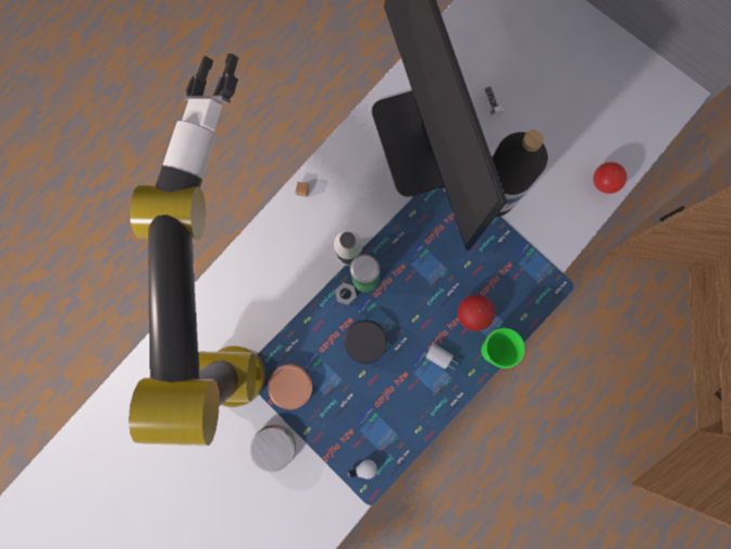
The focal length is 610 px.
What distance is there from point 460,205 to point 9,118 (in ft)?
6.45

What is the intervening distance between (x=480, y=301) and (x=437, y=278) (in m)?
0.11

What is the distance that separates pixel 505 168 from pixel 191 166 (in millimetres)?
516

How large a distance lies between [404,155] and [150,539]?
90.4 cm

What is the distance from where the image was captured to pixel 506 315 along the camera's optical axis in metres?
1.22

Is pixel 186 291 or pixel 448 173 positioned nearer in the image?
pixel 186 291

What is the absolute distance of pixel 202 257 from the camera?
7.168ft

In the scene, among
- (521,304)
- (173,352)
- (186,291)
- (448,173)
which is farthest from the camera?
(521,304)

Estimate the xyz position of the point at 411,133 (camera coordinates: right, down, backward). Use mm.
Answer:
(97, -295, -1279)

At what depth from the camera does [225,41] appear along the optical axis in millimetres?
2320

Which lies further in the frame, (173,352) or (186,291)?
(186,291)

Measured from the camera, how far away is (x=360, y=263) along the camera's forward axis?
110.7cm

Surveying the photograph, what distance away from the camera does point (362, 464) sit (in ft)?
3.78

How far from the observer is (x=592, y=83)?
130.4cm

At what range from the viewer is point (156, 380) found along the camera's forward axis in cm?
83.1

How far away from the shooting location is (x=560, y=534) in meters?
2.02

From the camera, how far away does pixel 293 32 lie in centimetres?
232.4

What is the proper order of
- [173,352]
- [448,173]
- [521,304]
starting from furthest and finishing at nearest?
[521,304], [448,173], [173,352]

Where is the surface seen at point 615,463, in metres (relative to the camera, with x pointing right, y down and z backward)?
(0.839, 0.635, -2.056)

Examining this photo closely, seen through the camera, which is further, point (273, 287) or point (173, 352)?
point (273, 287)

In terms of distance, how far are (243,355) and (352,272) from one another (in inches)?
9.74

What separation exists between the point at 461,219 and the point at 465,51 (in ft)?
1.41

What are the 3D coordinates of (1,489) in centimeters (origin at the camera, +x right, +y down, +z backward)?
(-122.9, 72.6, -206.1)
